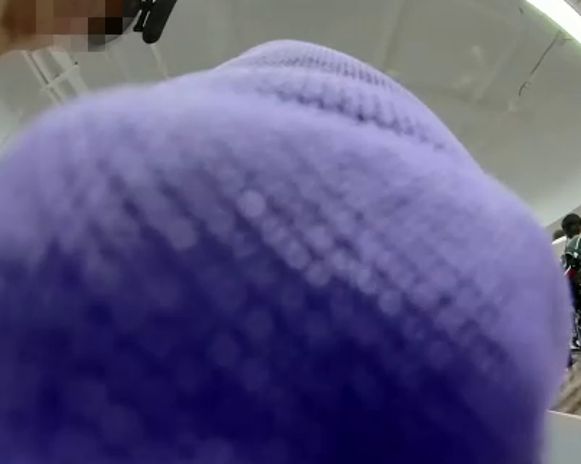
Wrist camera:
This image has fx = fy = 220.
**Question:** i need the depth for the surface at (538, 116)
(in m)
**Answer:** Around 1.868 m.

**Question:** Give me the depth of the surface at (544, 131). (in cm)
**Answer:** Around 181.0 cm.

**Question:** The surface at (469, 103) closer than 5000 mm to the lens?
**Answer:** Yep.

